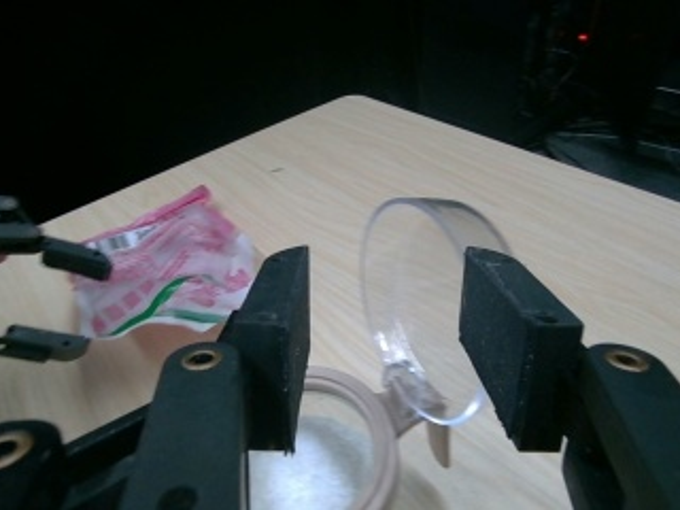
In this image, the depth of the spot at [275, 164] is roughly 55.1 cm.
Of the bag at pixel [168, 277] and the lid at pixel [423, 287], the one nearer the lens is the lid.
Comparing how far the jar at pixel [334, 451] and the spot at [530, 417] are from the camera, the farther is the jar at pixel [334, 451].
